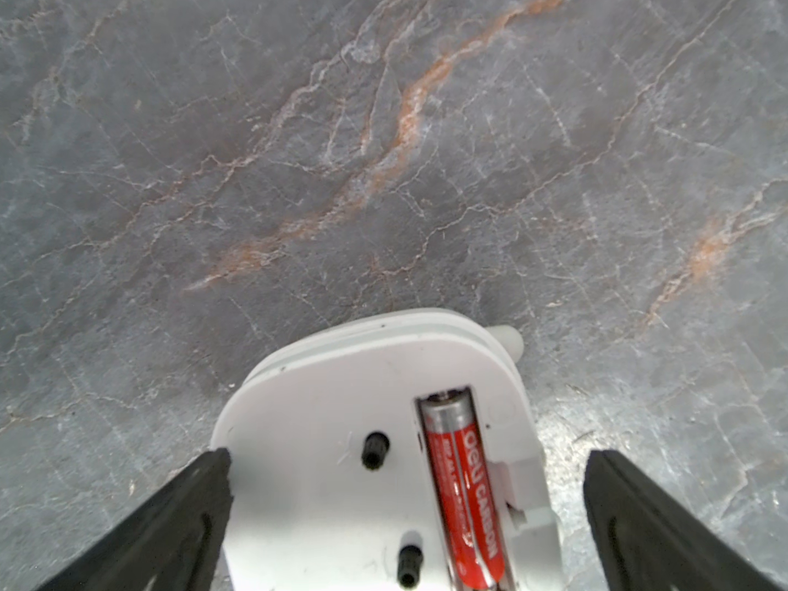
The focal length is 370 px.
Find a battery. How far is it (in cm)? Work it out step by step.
Location: (453, 437)
Edges: (439, 501), (490, 491)
Span in pixels = sqrt((490 - 439)**2 + (501 - 491)**2) = 52 px
Physical span ~ 1.3 cm
Distance = focal length * physical span / span in pixels = 370 * 1.3 / 52 = 9.2 cm
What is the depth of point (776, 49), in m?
0.123
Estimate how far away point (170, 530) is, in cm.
7.5
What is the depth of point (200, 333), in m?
0.136
